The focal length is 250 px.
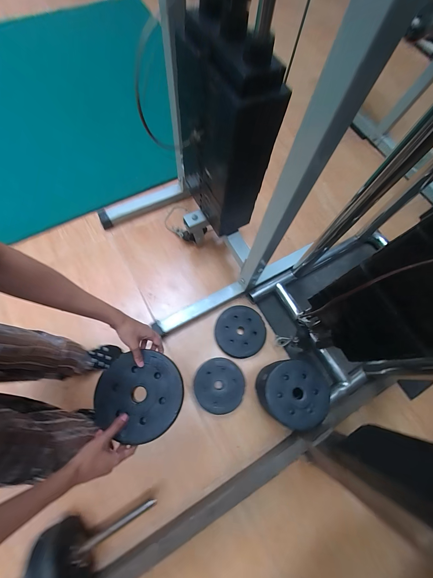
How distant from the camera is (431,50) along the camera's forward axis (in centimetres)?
94.4

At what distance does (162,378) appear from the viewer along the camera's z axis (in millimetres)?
507

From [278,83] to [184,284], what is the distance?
28.44 inches

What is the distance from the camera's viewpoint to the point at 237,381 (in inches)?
32.78

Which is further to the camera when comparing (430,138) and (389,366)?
(389,366)

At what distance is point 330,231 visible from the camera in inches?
29.13

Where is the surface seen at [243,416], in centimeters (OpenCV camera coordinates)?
(9.3, 43.6, 83.6)

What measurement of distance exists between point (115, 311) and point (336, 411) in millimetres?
777

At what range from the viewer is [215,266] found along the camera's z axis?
1.045m

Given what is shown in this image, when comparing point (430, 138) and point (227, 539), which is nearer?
point (430, 138)

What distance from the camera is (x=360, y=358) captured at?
0.647 metres

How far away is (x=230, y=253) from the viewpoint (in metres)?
1.036

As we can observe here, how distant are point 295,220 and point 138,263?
0.728m

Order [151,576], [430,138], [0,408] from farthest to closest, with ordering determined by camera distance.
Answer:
[151,576] > [0,408] > [430,138]

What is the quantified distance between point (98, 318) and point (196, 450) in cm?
63.0

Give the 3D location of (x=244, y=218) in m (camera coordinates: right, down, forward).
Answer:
(0.089, -0.220, 0.766)

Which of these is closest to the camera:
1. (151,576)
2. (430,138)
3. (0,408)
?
(430,138)

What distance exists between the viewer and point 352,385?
2.815 feet

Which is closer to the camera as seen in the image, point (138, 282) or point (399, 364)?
point (399, 364)

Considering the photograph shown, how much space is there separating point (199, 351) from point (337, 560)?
28.60 inches

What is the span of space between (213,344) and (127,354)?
1.490ft

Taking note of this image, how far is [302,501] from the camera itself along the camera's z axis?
0.791 meters

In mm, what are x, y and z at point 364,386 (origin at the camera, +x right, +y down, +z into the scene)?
(512, 336, 848)
